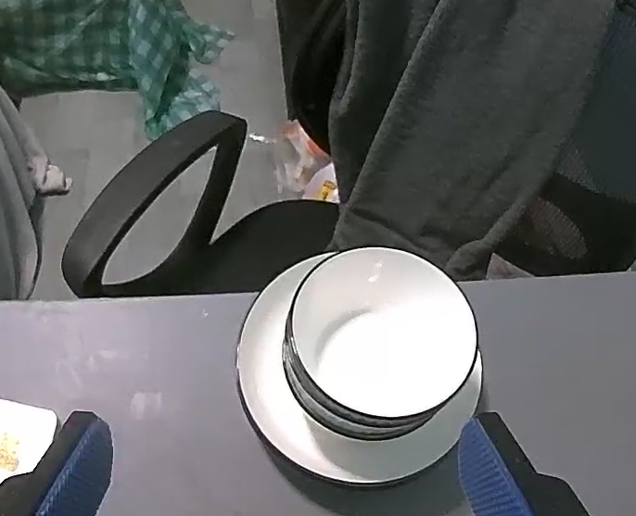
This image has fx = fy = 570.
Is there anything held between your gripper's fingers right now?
No, nothing is being held
From where this photo was taken, how far away is the point at (489, 39)?
19.2 inches
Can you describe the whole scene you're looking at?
A stack of white bowls with dark rims sits on a white dark-rimmed plate on a grey table, with part of a white object at the left edge. Behind the table are a black chair armrest and some dark grey fabric. Green and white checked cloth and a few colourful items are visible in the background.
Need depth of the point at (4, 459) from the camera.
13.0 inches
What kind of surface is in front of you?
A plain grey tabletop
